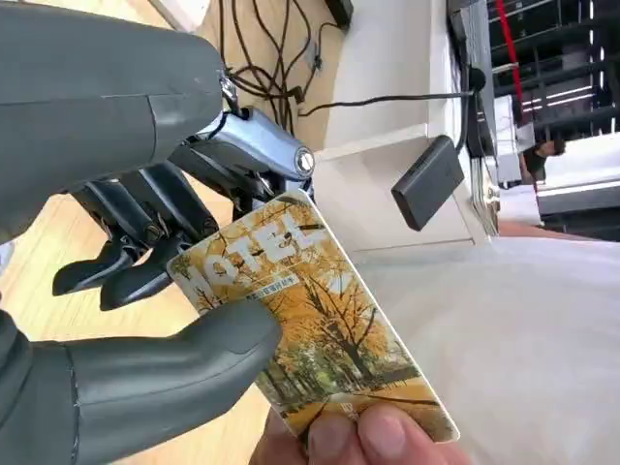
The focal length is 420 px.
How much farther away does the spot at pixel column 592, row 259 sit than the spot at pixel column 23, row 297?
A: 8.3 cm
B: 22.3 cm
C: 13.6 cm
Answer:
B
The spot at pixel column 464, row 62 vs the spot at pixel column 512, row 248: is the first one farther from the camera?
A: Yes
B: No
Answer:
B
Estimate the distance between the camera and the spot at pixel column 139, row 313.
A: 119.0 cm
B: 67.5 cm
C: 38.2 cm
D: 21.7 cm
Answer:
C
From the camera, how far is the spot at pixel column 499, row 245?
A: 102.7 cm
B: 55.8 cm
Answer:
B
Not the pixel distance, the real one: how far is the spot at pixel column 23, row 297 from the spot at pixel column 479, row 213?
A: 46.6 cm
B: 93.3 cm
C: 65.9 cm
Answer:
A
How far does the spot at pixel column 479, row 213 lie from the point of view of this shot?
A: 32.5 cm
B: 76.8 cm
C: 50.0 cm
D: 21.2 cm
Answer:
C
